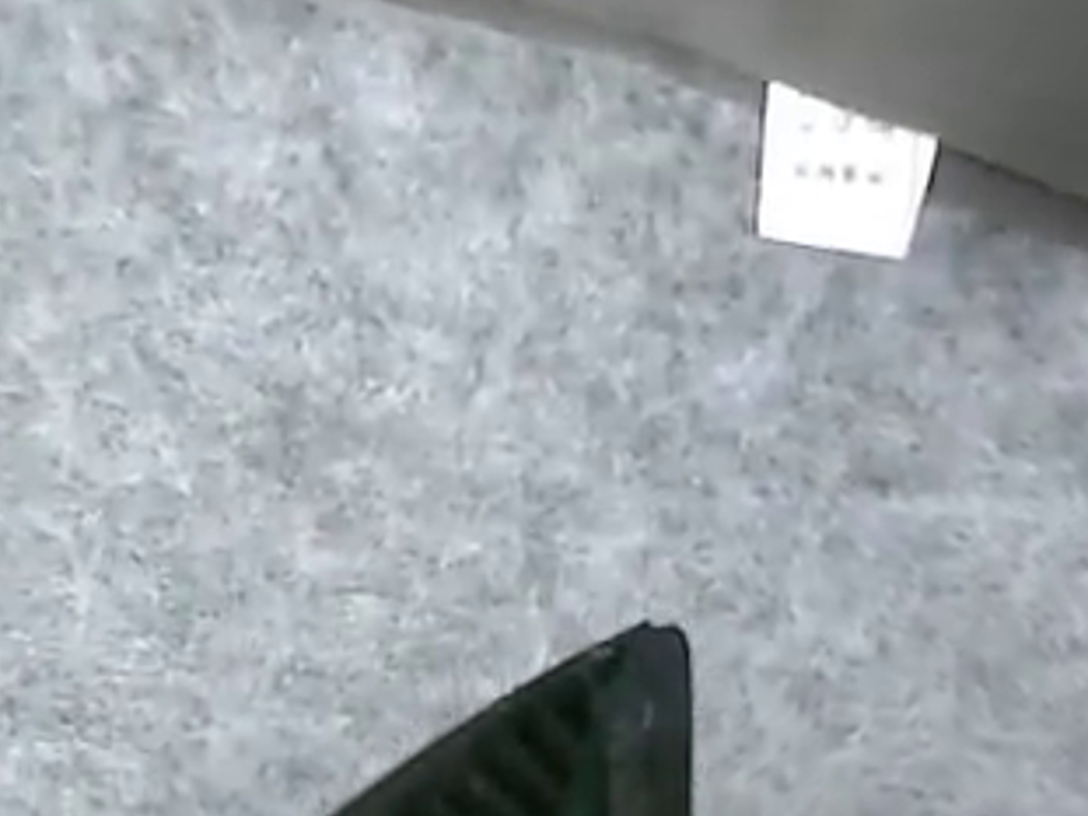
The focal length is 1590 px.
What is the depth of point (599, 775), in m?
0.115
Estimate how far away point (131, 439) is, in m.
0.180
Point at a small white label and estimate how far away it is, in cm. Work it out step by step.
Pixel: (844, 166)
Endpoints: (759, 159), (928, 187)
Size in the image = √((928 - 759)² + (187 - 159)²) = 171 px
Real size ≈ 1.6 cm
Depth = focal length × real size / size in the image = 1590 × 1.6 / 171 = 14.9 cm
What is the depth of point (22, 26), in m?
0.158
